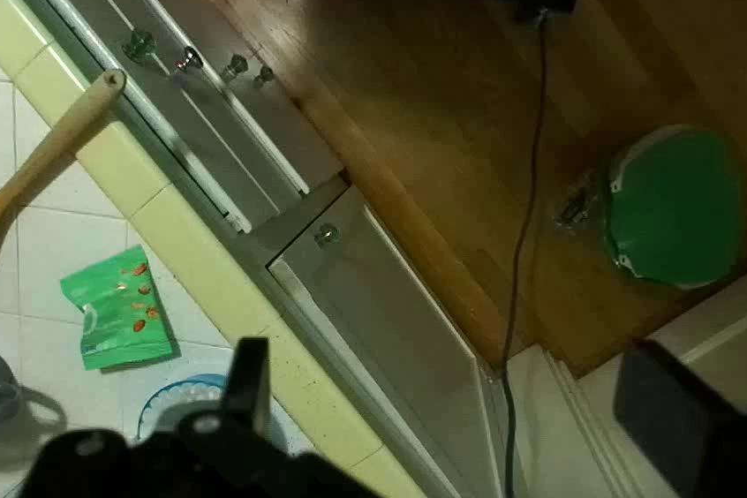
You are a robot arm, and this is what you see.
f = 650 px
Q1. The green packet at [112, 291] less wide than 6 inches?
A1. yes

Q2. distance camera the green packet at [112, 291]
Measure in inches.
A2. The camera is 23.5 inches from the green packet at [112, 291].

